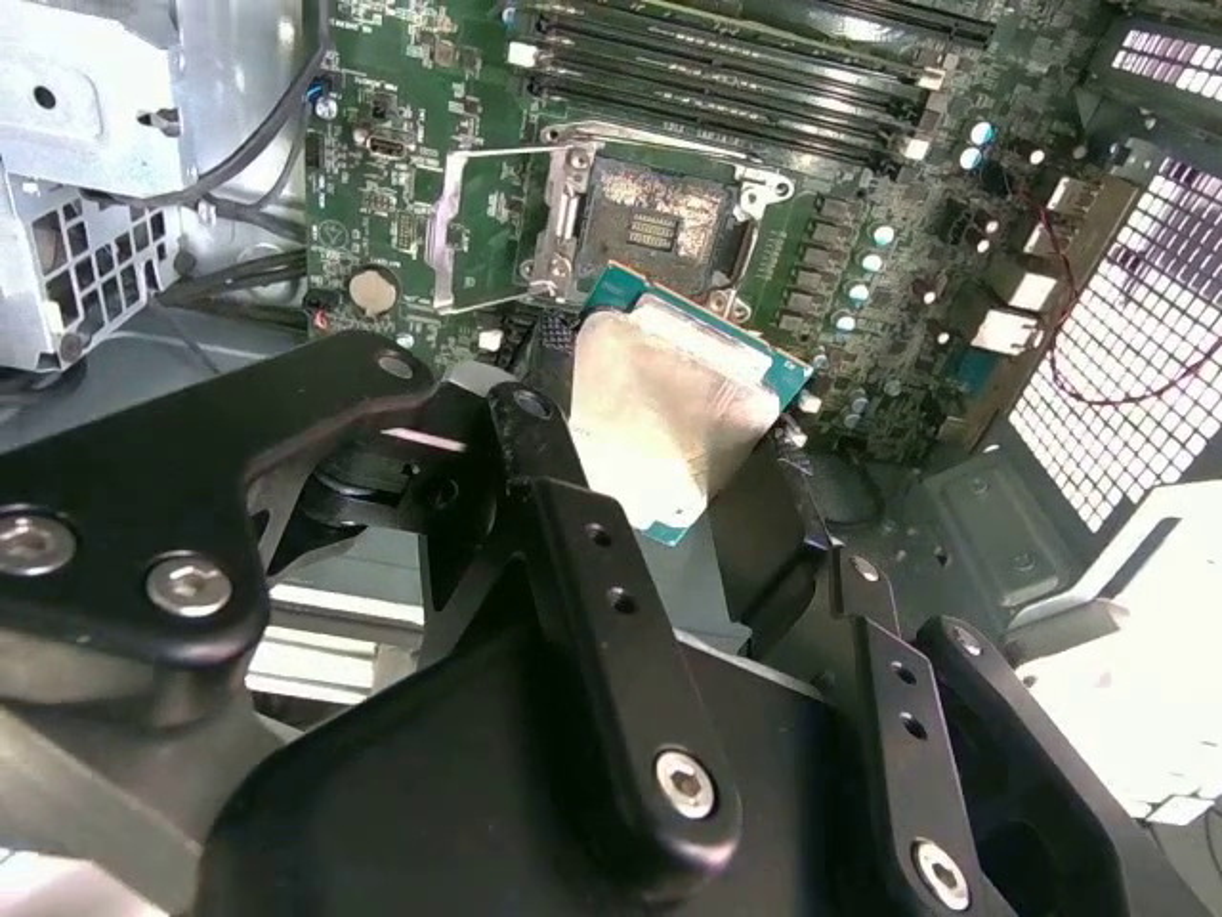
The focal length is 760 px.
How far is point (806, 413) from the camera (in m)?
0.346
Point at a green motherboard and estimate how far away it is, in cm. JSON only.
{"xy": [617, 128], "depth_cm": 29.1}
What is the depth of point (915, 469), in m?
0.373
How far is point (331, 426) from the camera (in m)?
0.087
